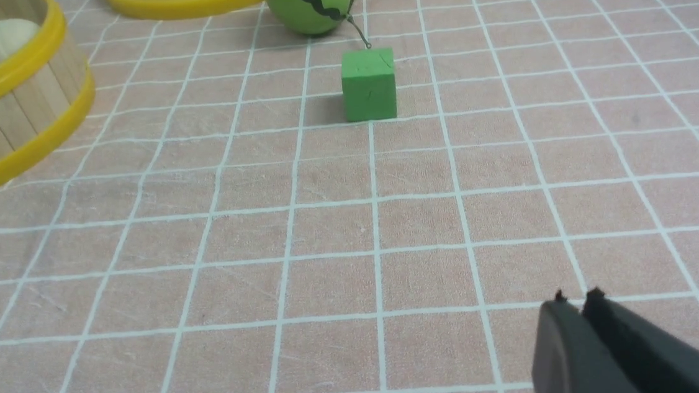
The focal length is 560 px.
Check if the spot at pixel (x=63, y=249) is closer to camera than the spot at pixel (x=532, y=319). no
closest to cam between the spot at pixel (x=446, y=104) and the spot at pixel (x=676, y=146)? the spot at pixel (x=676, y=146)
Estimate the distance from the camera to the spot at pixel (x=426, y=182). 33.2 centimetres
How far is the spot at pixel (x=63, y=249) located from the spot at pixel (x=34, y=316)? 4.7 centimetres
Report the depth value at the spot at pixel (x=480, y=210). 31.0 centimetres
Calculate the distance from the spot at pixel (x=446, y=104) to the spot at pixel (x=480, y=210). 10.6 centimetres
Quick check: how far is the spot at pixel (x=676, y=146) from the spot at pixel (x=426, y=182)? 14.7 centimetres
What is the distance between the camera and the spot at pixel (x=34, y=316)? 29.0 centimetres
